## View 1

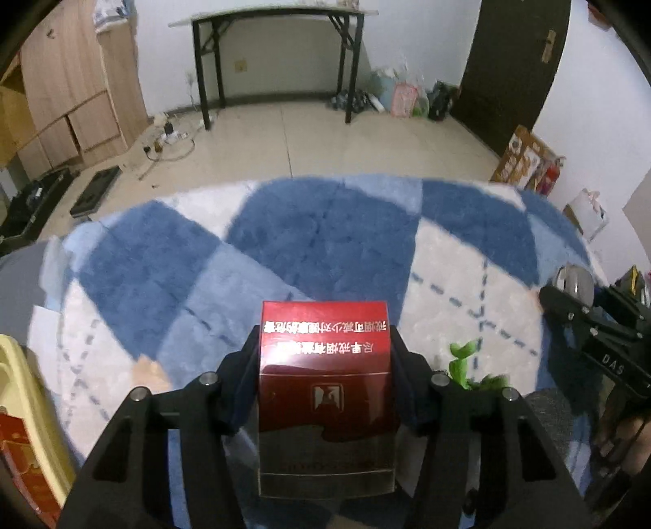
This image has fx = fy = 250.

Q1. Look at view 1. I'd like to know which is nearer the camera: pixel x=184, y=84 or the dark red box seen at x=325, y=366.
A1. The dark red box seen at x=325, y=366

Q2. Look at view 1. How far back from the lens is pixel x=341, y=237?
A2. About 16.4 cm

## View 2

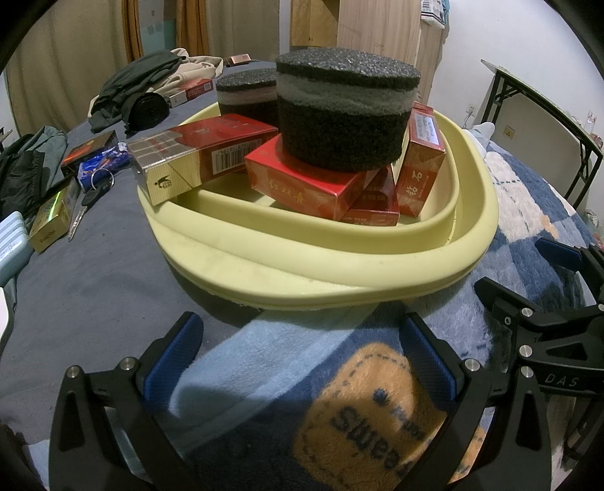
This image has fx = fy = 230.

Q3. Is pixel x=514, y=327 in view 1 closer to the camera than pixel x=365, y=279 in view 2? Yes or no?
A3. No

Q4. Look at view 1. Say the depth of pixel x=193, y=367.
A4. About 11.8 cm

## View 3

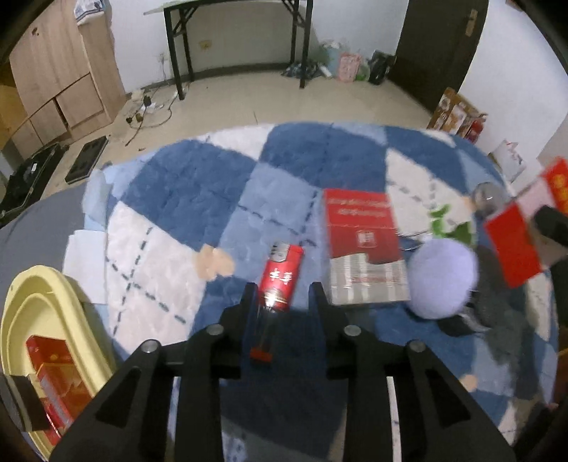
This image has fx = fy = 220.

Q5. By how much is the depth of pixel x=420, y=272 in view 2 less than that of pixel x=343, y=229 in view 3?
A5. 6.6 cm

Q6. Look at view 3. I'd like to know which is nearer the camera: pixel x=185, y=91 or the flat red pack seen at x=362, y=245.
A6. The flat red pack seen at x=362, y=245

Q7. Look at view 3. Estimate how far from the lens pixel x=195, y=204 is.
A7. About 17.0 cm

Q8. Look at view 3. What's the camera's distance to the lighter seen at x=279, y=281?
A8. About 13.7 cm

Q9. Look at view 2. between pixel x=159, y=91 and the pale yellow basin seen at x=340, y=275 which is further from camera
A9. Pixel x=159, y=91

